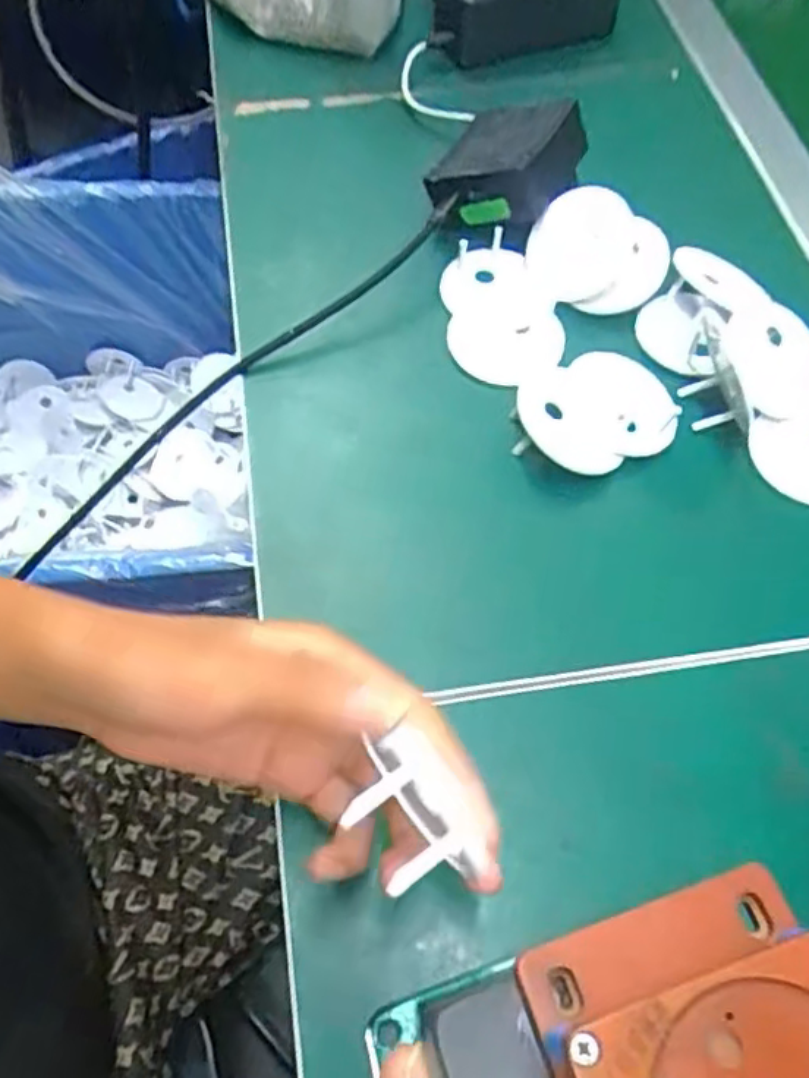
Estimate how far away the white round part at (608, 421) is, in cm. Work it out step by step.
Endpoints: (515, 414), (680, 414)
Actual size ≈ 8.5 cm
Size in pixels = 680 - 515 = 165 px
Focal length ≈ 840 px
Distance = focal length × actual size / size in pixels = 840 × 8.5 / 165 = 43.3 cm
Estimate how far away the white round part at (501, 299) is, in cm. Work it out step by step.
Endpoints: (460, 240), (532, 371)
Actual size ≈ 8.4 cm
Size in pixels = √((532 - 460)² + (371 - 240)²) = 149 px
Distance = focal length × actual size / size in pixels = 840 × 8.4 / 149 = 47.4 cm
